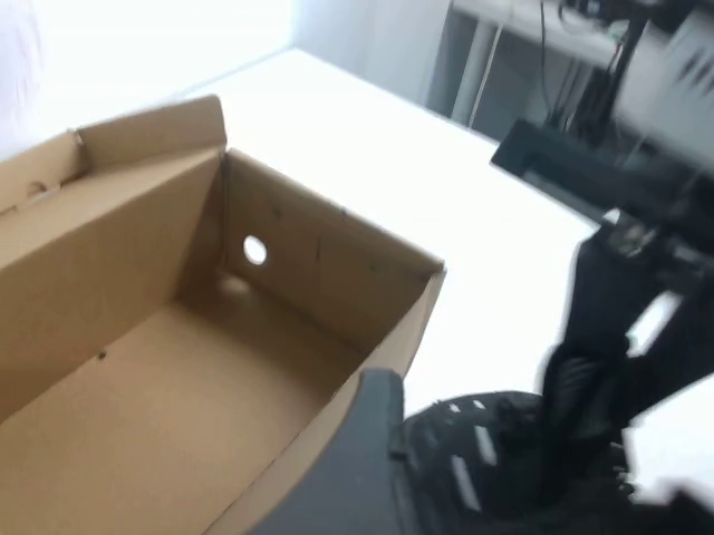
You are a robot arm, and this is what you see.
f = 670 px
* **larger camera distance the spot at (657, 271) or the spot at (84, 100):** The spot at (84, 100)
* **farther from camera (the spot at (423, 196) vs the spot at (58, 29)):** The spot at (423, 196)
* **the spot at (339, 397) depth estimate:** 392 mm
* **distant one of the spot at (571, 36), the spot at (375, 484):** The spot at (571, 36)
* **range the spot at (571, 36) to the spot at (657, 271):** 1263 mm
